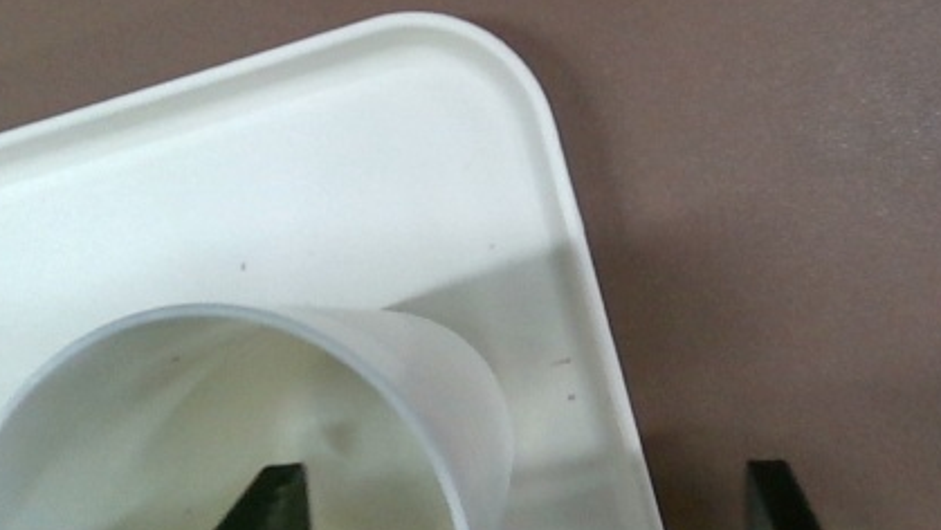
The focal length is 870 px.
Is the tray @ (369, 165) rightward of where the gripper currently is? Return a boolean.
false
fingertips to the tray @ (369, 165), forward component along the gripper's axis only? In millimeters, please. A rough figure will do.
Around 47 millimetres forward.
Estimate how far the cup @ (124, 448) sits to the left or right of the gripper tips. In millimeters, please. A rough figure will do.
Roughly 71 millimetres left for the cup @ (124, 448).
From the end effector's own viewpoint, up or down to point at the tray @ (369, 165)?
Up in the wrist-cam view.
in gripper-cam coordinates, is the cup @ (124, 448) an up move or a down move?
Up, in its own frame.
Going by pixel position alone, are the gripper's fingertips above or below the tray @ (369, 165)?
The gripper's fingertips appear below the tray @ (369, 165) in the image.
